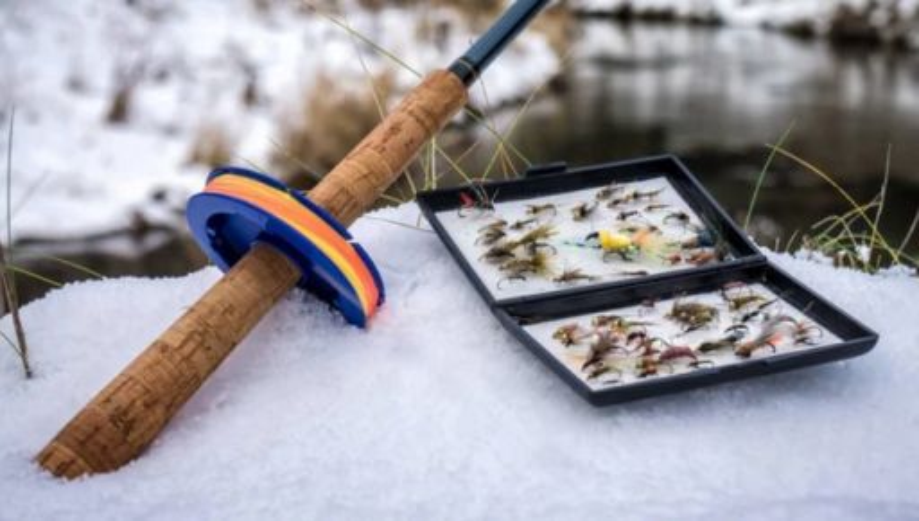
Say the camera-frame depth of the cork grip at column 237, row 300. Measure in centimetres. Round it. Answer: Approximately 74 centimetres.
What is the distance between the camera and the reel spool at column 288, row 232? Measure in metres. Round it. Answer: Approximately 0.73 metres.
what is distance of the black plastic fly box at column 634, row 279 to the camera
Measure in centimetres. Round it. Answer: Approximately 78 centimetres.
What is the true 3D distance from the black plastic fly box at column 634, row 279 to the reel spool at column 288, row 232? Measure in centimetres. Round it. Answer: Approximately 16 centimetres.
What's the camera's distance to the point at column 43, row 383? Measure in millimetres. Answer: Approximately 767 millimetres.
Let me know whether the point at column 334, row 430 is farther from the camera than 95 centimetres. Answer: No.
